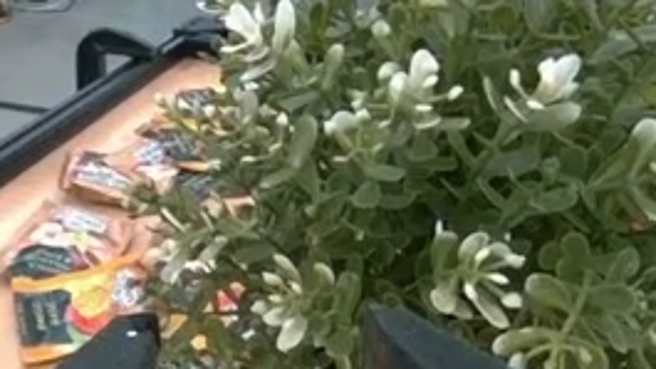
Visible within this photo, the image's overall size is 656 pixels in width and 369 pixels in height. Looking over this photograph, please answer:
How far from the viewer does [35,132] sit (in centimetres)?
55.5

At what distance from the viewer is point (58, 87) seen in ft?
9.62

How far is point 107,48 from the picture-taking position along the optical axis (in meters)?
0.72

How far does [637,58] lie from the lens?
6.87 inches

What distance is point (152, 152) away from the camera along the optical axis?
563 mm

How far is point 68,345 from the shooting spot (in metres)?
0.36

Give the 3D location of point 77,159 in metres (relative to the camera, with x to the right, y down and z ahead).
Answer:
(-0.170, -0.017, 0.524)

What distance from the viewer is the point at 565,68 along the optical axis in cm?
16.1

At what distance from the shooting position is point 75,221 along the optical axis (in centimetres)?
45.3

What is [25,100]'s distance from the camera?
2.78 meters
